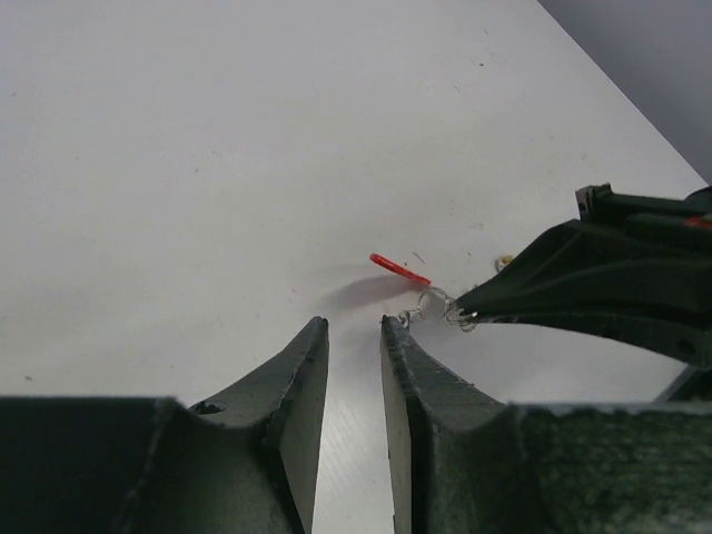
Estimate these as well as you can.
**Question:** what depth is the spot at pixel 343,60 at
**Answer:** roughly 20.3 inches

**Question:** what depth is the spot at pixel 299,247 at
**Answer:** roughly 15.4 inches

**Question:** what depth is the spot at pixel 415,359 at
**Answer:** roughly 4.0 inches

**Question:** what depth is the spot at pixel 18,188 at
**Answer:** roughly 13.5 inches

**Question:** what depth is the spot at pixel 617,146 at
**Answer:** roughly 23.4 inches

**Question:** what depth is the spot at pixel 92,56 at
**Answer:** roughly 16.6 inches

